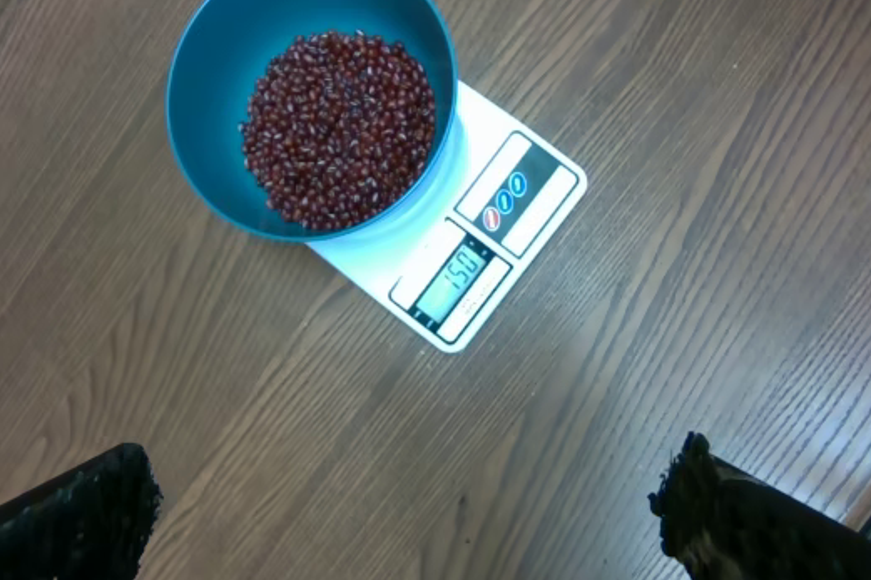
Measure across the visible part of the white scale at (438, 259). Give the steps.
Real size ≈ 15.3 cm
Edge pixels: (381, 304), (523, 124)
Size in the image = √((523 − 381)² + (304 − 124)²) = 229 px
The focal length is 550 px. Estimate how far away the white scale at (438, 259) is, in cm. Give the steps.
Depth = focal length × real size ÷ size in the image = 550 × 15.3 ÷ 229 = 36.7 cm
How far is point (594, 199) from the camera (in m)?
0.371
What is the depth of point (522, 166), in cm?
36.0
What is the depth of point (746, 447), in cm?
34.5
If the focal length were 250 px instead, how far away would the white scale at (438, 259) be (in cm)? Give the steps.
Depth = focal length × real size ÷ size in the image = 250 × 15.3 ÷ 229 = 16.7 cm
